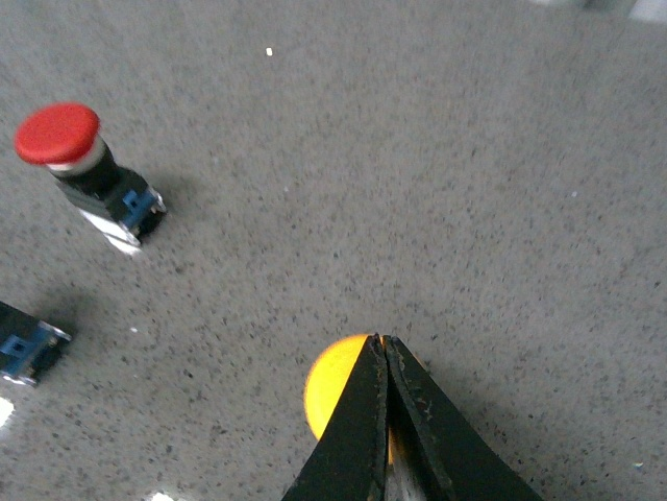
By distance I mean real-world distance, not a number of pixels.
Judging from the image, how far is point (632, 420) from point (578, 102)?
Approx. 20.9 centimeters.

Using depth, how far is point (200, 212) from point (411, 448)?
Approx. 21.9 centimeters.

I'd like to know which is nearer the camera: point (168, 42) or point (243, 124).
Point (243, 124).

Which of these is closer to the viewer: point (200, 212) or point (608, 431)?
Point (608, 431).

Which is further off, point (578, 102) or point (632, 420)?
Point (578, 102).

